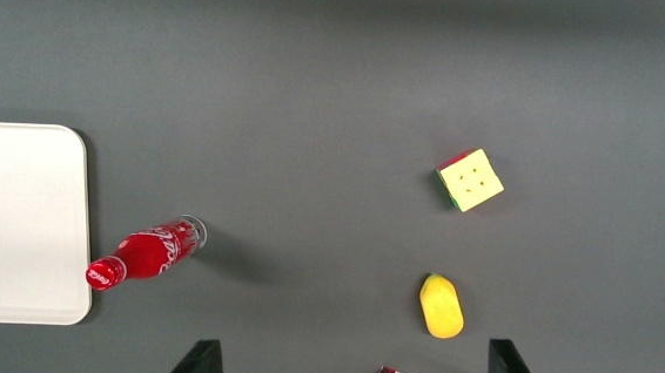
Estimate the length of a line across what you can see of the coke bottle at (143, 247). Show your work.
Actual size ≈ 5.2 cm
Endpoints: (138, 231), (153, 275)
Size in the image = √((153 − 138)² + (275 − 231)²) = 46 px
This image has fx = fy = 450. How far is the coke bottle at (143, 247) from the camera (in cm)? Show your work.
Distance = focal length × actual size / size in the image = 450 × 5.2 / 46 = 50.9 cm
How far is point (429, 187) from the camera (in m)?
0.597
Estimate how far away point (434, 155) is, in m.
0.593
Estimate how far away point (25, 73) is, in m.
0.577
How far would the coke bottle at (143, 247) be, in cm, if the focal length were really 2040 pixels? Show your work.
Distance = focal length × actual size / size in the image = 2040 × 5.2 / 46 = 230.6 cm
